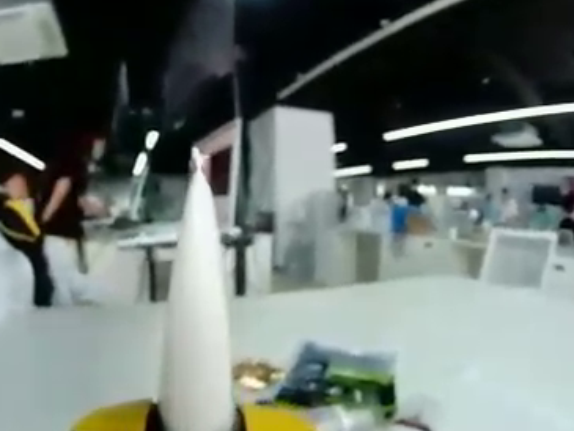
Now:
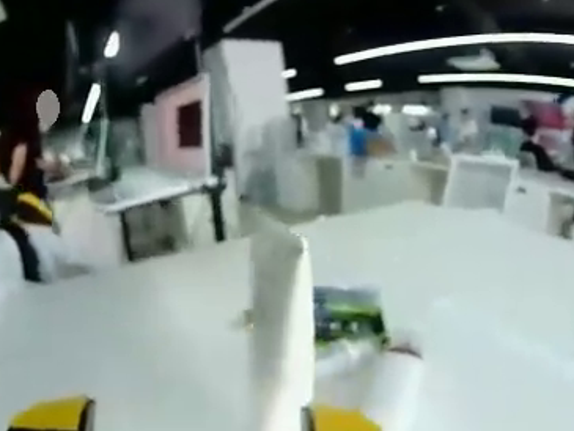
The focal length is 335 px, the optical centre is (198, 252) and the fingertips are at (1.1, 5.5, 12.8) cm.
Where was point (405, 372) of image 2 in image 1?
out of view
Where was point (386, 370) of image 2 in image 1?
out of view
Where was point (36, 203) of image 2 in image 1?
[25, 213]
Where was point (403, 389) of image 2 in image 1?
out of view
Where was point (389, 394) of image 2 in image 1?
out of view
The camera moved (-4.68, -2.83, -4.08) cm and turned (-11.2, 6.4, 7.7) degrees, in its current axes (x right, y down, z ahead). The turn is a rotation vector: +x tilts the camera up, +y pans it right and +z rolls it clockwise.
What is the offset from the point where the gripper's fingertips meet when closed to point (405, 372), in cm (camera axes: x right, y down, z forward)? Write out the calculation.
Match in image 1: out of view, so can't triangulate
Depth by eye ~ 22.6 cm
Right of the camera ~ 17.0 cm
Down from the camera ~ 9.9 cm
From the fingertips = (right, down, depth) - fingertips = (17.0, 9.9, 22.6) - (1.1, 5.5, 12.8) = (15.9, 4.4, 9.8) cm
Between the fingers? no
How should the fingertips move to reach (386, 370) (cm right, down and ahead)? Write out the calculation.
Match in image 1: out of view, so can't triangulate
Depth by eye ~ 23.9 cm
Right of the camera ~ 15.8 cm
Down from the camera ~ 10.0 cm
From the fingertips = (right, down, depth) - fingertips = (15.8, 10.0, 23.9) - (1.1, 5.5, 12.8) = (14.7, 4.5, 11.1) cm
Between the fingers? no
